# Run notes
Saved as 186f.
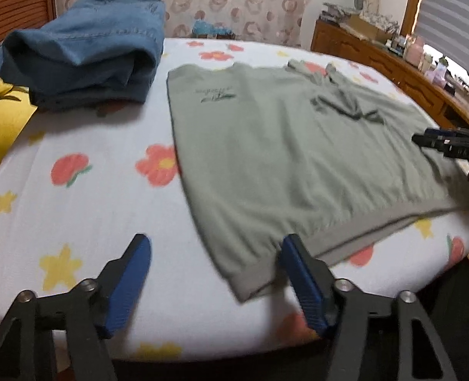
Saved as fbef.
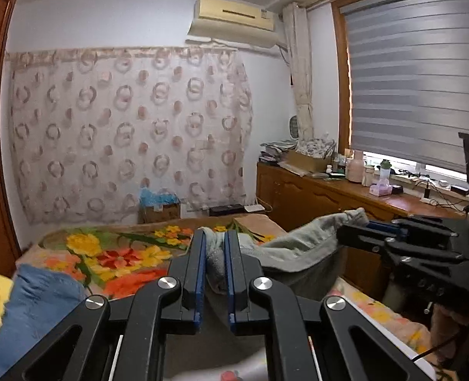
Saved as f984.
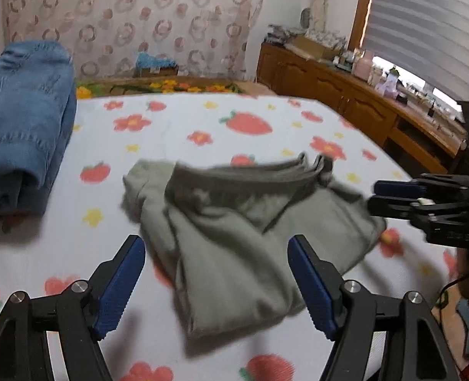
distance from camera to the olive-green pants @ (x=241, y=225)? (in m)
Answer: 0.162
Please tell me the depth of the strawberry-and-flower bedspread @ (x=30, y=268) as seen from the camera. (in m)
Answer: 0.128
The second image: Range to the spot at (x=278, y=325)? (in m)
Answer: 0.059
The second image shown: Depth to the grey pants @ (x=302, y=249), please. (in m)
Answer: 0.155
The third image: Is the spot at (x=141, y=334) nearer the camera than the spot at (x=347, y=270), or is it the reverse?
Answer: spot at (x=141, y=334)
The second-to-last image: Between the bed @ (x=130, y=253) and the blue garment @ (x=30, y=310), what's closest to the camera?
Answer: blue garment
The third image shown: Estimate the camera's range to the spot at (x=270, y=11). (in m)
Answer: 1.823
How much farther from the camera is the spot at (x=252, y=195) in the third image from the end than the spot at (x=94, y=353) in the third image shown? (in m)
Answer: 0.115
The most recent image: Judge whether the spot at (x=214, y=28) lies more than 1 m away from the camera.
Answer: yes
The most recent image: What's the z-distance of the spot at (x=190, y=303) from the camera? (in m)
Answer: 0.123
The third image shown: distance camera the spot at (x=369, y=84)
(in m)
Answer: 1.413
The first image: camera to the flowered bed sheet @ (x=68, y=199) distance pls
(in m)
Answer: 0.135
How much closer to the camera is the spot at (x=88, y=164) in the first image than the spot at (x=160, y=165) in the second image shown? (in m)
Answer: 1.859
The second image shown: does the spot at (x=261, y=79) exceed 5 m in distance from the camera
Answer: no
